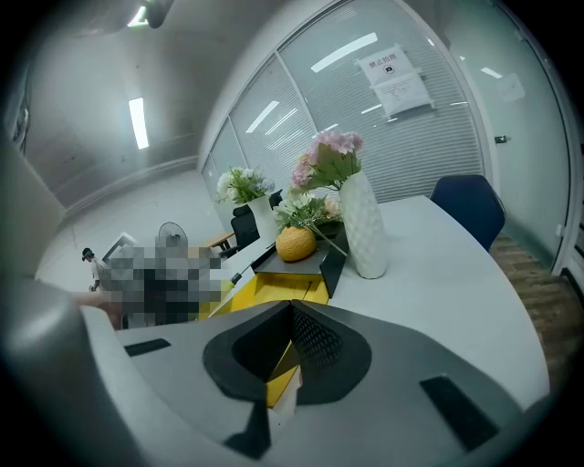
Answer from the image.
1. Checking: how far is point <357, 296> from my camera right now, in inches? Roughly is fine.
9 in.
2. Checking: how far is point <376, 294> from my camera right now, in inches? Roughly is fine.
9 in.
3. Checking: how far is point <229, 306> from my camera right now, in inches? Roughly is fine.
11 in.
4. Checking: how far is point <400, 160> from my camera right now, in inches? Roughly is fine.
28 in.
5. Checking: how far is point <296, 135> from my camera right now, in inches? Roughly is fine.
44 in.
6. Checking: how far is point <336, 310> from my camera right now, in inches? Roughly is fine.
3 in.
